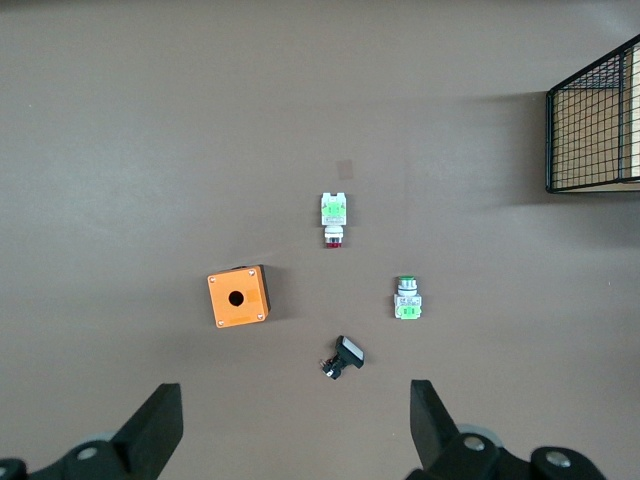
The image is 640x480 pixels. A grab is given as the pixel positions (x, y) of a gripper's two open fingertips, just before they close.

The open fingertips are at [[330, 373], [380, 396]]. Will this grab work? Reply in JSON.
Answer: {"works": false, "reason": "finger_hits_object"}

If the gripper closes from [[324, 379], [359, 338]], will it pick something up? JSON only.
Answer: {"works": true}

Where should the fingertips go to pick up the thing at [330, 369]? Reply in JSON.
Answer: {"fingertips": [[322, 344], [369, 372]]}

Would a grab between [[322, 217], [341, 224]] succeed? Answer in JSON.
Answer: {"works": false, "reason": "too_narrow"}

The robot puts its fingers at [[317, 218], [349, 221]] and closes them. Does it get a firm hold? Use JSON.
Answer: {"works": true}

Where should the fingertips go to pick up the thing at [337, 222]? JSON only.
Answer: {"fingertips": [[315, 220], [351, 220]]}

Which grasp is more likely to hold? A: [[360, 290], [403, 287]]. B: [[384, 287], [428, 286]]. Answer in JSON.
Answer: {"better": "B", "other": "finger_hits_object"}

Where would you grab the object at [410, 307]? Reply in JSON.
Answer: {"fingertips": [[387, 296], [423, 295]]}

